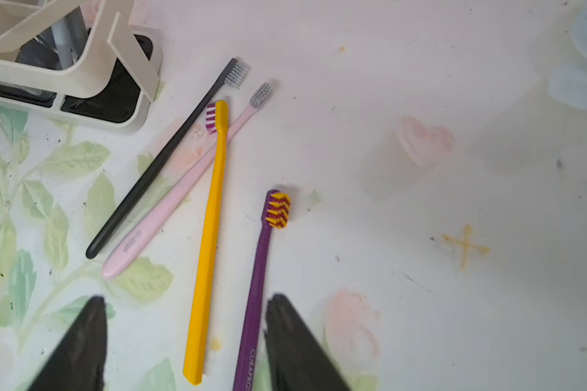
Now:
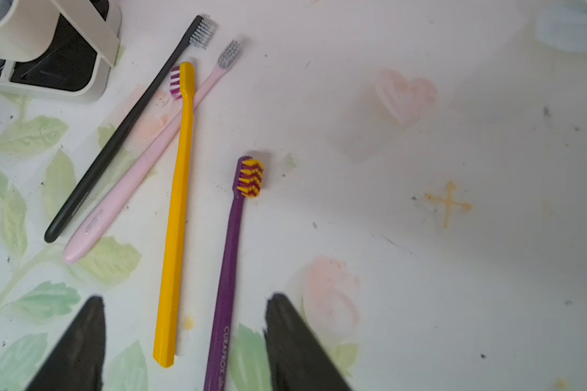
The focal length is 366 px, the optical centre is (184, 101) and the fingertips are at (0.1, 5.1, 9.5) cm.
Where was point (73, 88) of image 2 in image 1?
[117, 120]
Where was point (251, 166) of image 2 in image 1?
[279, 199]
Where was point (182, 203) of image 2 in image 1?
[214, 230]
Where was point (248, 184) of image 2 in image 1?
[276, 215]
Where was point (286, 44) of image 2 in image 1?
[313, 88]
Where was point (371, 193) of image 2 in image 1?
[392, 231]
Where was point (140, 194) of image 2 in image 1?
[174, 219]
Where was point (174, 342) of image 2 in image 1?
[203, 362]
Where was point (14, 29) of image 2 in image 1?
[82, 73]
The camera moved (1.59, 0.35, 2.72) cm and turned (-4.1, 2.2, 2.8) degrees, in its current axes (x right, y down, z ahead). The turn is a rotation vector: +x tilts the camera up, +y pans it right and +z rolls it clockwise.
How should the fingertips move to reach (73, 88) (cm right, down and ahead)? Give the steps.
Same point in image 1: (117, 120)
Lens distortion: small
With the camera's turn undone = (117, 120) rotated by (4.1, -2.2, -2.8) degrees = (103, 97)
Disparity in x = 103 - 73 = 30 px
Pixels from centre = 103 - 184 = -81 px
Depth = (focal length · move right - pixels from centre · move ahead) / disparity = (366 · 1.59 - (-81) · 2.72) / 30 = (581.94 - (-220.32)) / 30 = 802.26 / 30 = 26.7 cm
Right of the camera = (x - centre x) · depth / focal length = (73 - 184) · 26.7 / 366 = -8.1 cm
Down from the camera = (y - centre y) · depth / focal length = (88 - 101) · 26.7 / 366 = -0.9 cm
Offset = (right, down, depth) - fingertips = (-8.1, -0.9, 26.7) - (0.1, 5.1, 9.5) = (-8.2, -6.0, 17.2) cm
Between the fingers? no
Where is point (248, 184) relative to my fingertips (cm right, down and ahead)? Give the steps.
Same point in image 1: (276, 215)
Lens distortion: small
With the camera's turn undone = (276, 215) rotated by (4.1, -2.2, -2.8) degrees = (264, 182)
Disparity in x = 264 - 248 = 16 px
Pixels from centre = 264 - 184 = 80 px
Depth = (focal length · move right - pixels from centre · move ahead) / disparity = (366 · 1.59 - 80 · 2.72) / 16 = (581.94 - 217.6) / 16 = 364.34 / 16 = 22.8 cm
Right of the camera ≈ 3.9 cm
Down from the camera ≈ 4.8 cm
Offset = (right, down, depth) - fingertips = (3.9, 4.8, 22.8) - (0.1, 5.1, 9.5) = (3.8, -0.3, 13.3) cm
Between the fingers? no
